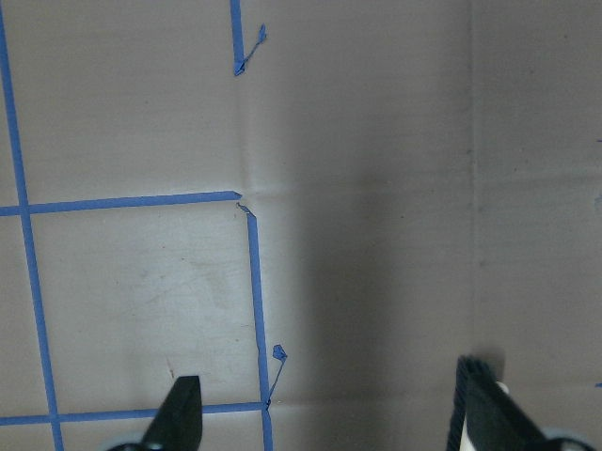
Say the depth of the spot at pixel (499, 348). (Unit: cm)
48.8 cm

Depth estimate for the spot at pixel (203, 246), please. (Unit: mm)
472 mm

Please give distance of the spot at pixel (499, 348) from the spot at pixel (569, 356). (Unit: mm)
81 mm

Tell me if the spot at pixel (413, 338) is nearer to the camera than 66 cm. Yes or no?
yes

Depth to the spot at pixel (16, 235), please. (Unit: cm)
46.8 cm

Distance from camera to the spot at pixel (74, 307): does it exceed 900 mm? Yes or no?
no

